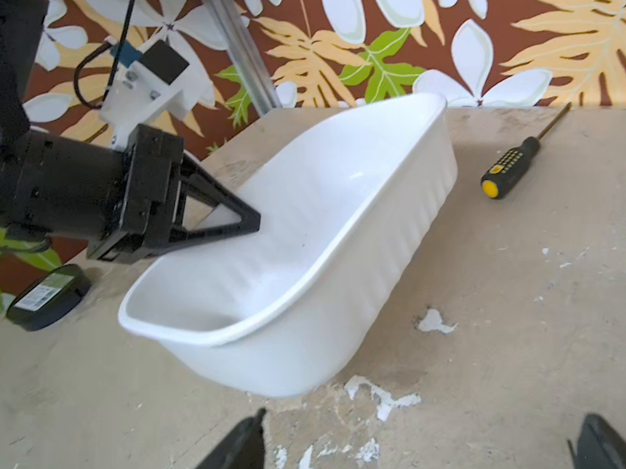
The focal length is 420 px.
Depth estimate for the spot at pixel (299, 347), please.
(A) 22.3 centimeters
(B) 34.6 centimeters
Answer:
A
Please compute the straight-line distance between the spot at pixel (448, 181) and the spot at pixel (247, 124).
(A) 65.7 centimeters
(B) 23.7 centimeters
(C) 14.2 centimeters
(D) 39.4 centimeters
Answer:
A
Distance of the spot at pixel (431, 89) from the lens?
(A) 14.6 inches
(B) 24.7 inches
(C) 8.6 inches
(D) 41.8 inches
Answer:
B
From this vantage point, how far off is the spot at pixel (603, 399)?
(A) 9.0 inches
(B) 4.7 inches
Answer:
A
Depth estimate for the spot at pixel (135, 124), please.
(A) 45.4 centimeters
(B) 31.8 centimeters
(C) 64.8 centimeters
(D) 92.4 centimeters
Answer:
B
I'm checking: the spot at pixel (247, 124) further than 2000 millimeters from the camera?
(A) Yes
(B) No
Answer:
B
